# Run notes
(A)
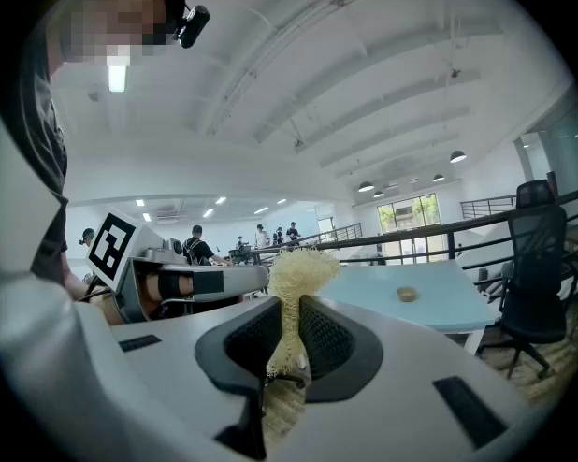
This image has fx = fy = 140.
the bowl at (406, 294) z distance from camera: 0.6 metres
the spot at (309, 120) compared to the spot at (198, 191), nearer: The spot at (198, 191)
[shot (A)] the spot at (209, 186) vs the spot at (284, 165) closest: The spot at (209, 186)
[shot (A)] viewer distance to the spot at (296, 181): 4.3 metres
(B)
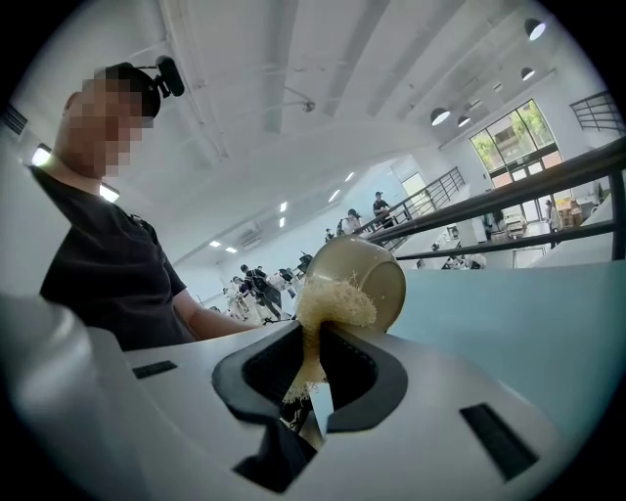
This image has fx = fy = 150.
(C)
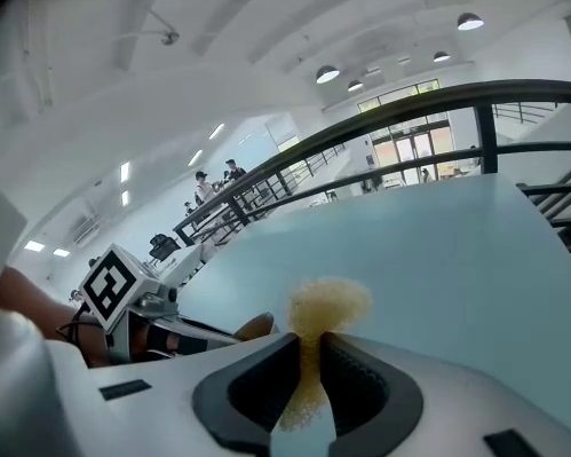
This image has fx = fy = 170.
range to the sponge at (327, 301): 0.1 metres
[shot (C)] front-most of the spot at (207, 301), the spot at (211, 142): The spot at (207, 301)
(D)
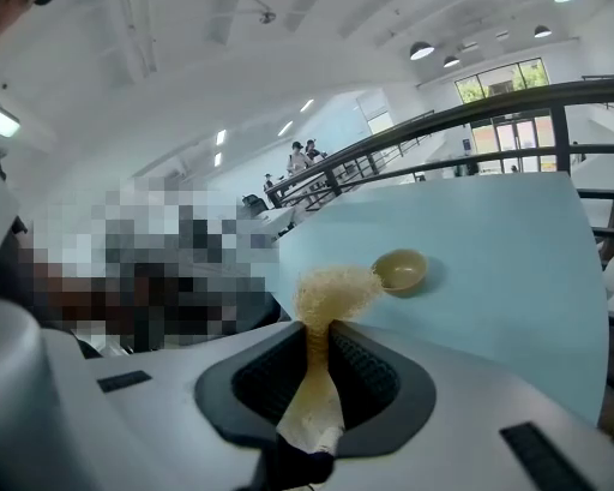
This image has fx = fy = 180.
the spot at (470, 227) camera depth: 0.4 metres
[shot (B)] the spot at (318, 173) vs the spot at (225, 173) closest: The spot at (225, 173)
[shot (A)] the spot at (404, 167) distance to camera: 4.9 metres
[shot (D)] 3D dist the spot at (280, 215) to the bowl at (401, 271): 1.6 metres
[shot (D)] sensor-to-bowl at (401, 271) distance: 0.4 metres
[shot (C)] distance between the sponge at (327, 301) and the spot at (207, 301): 0.6 metres
